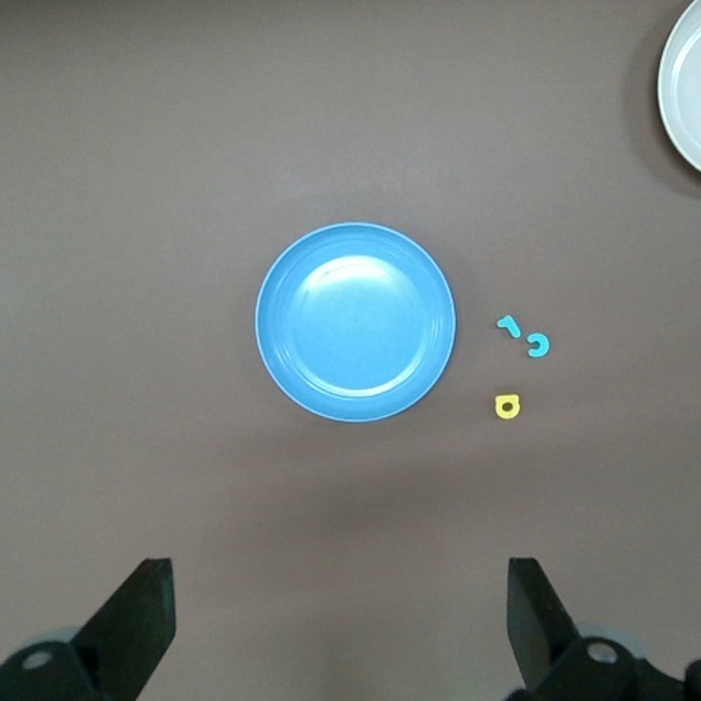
Prompt: I'm about to grab the blue plate. How wide is it?
1) 19.6 centimeters
2) 10.8 centimeters
Response: 1

